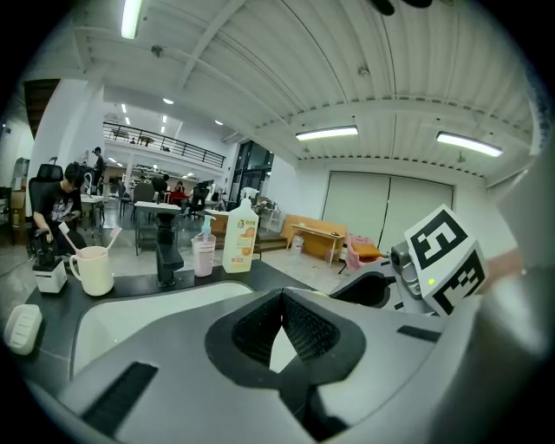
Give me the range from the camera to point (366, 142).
around 2.32 m
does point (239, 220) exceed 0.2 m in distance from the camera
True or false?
true
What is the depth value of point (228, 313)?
around 0.06 m
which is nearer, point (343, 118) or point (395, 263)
point (395, 263)
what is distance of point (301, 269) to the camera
around 2.53 m
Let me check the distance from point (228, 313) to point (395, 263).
around 0.18 m
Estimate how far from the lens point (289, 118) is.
around 2.16 m
